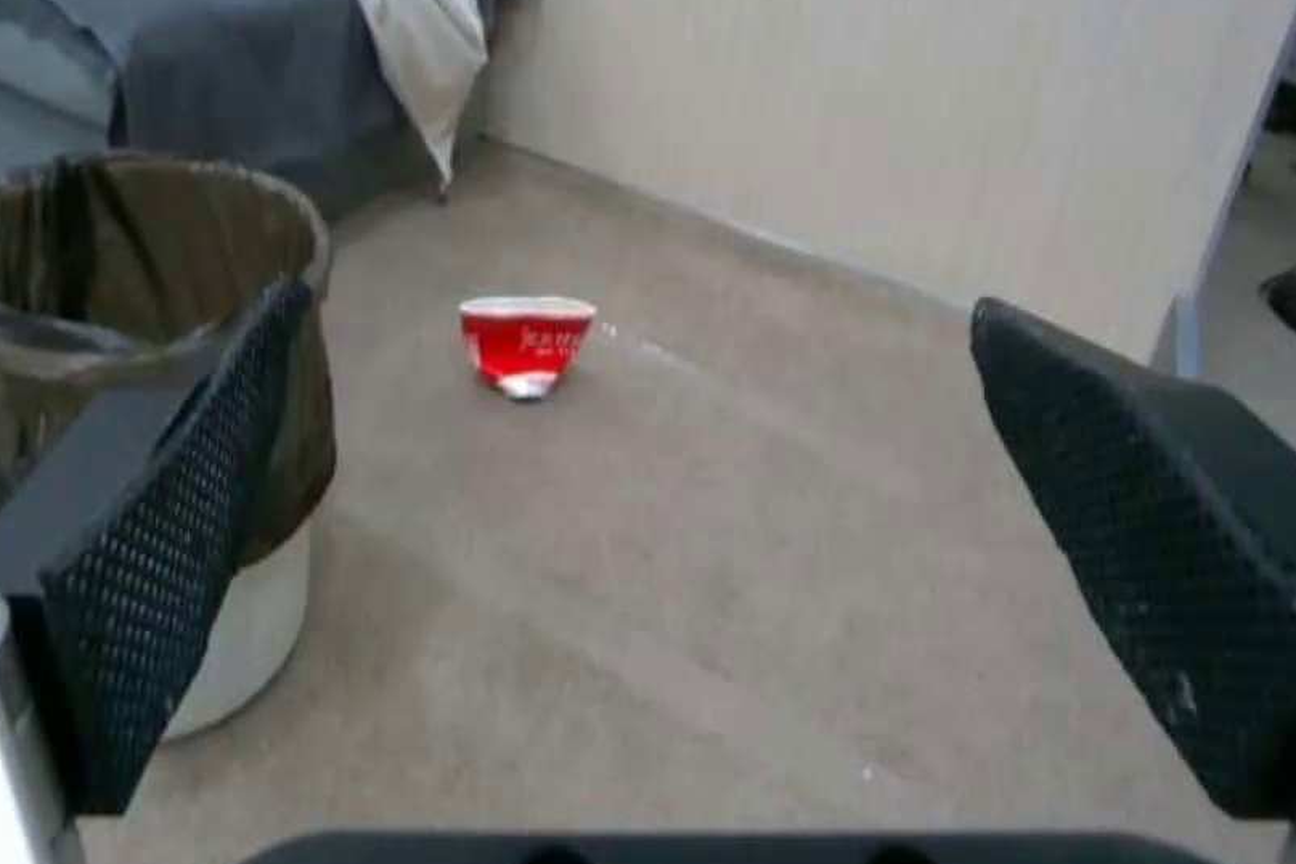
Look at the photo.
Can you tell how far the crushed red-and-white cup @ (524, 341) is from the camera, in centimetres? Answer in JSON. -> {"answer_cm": 90.8}
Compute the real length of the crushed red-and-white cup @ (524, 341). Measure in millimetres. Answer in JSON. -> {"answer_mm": 129}
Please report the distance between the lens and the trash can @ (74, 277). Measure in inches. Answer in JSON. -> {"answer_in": 23.4}
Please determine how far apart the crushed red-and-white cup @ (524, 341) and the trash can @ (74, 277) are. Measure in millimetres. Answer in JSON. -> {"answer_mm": 449}
